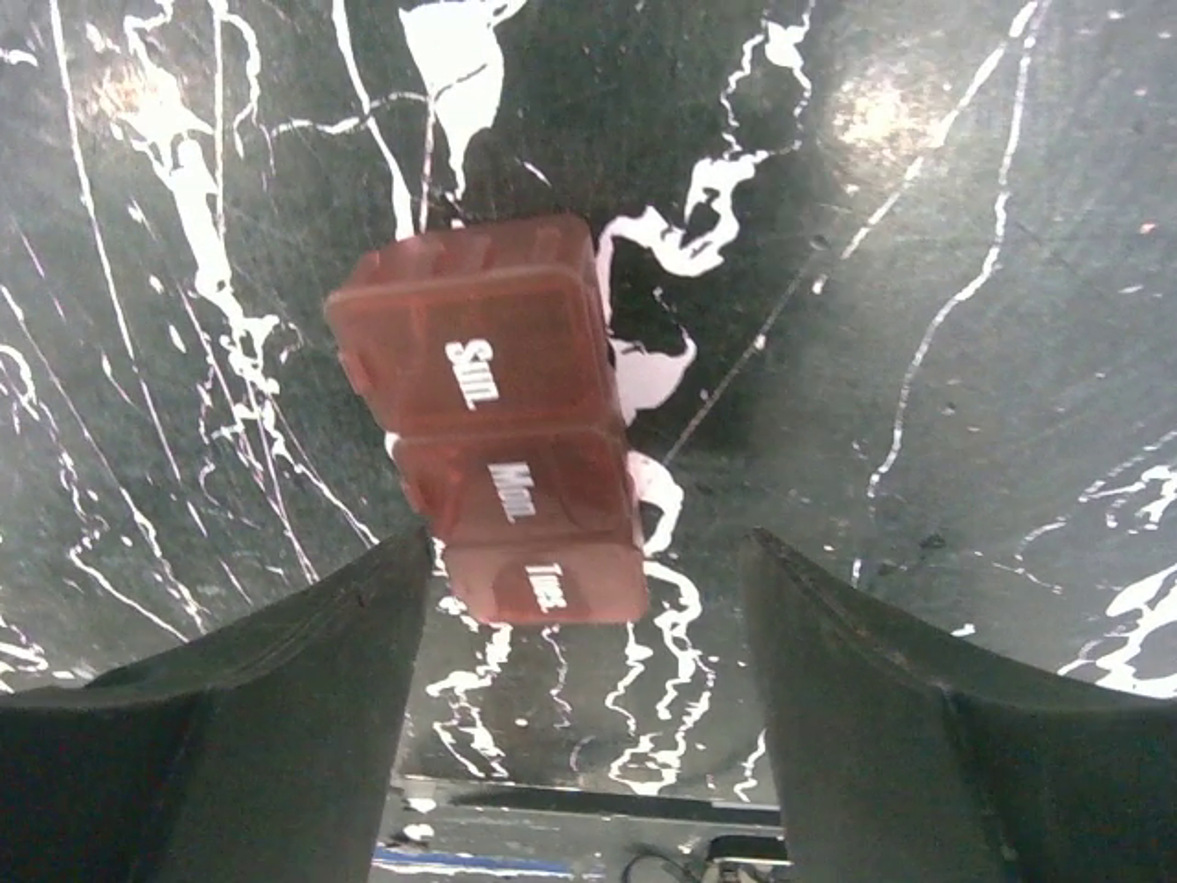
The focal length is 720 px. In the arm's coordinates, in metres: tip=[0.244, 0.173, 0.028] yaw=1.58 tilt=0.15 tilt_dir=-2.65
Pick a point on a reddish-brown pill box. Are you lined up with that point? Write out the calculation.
Reddish-brown pill box: pixel (471, 339)
Where the gripper would land: (582, 544)
Error right in the image ≈ -0.015 m
Error up in the image ≈ 0.055 m
Image right, in the arm's axes = (cos(yaw), sin(yaw)) = (cos(1.58), sin(1.58)) = (-0.009, 1.000)
Image up, in the arm's axes = (-sin(yaw), cos(yaw)) = (-1.000, -0.009)
Move = error right × image right + error up × image up = -0.015 × (-0.009, 1.000) + 0.055 × (-1.000, -0.009) = (-0.055, -0.015) m
Goal = tip + move = (0.244, 0.173) + (-0.055, -0.015) = (0.189, 0.158) m
Distance to move = √((-0.055)² + (-0.015)²) = 0.057 m
Lined up (within 0.02 m)? 0.057 ≥ 0.02, so no
